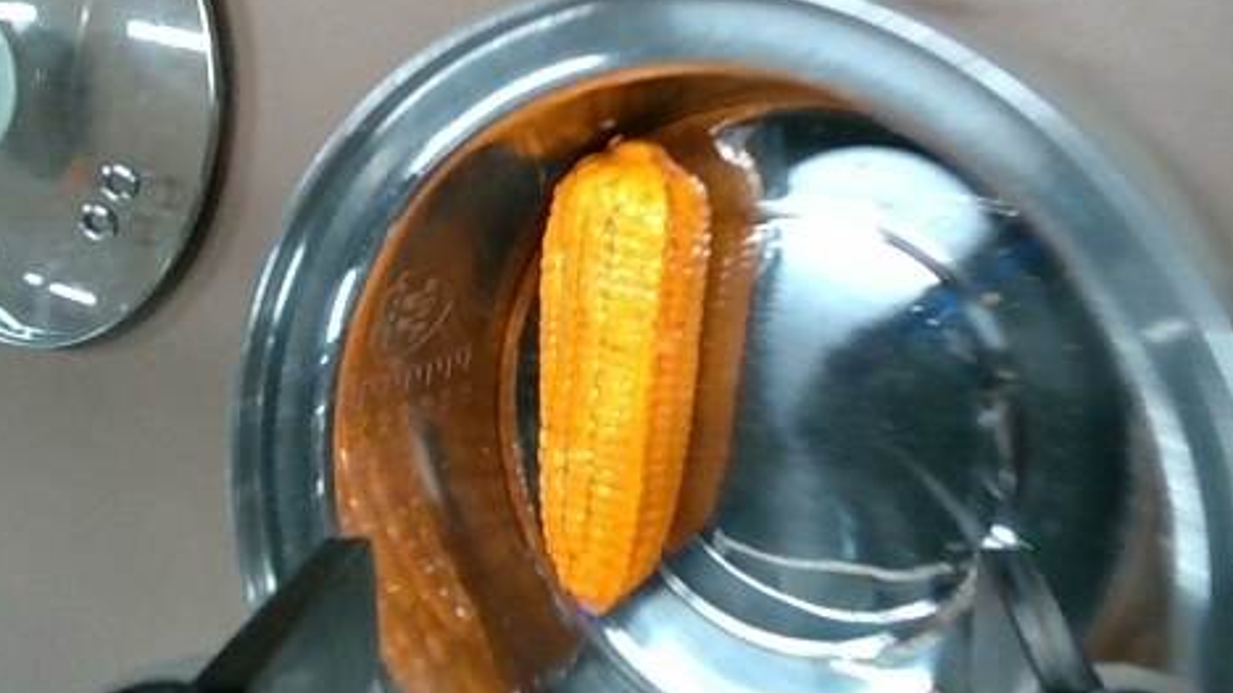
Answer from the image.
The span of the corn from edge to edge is 44 millimeters.
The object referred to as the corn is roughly 130 millimeters long.
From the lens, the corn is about 270 millimeters away.
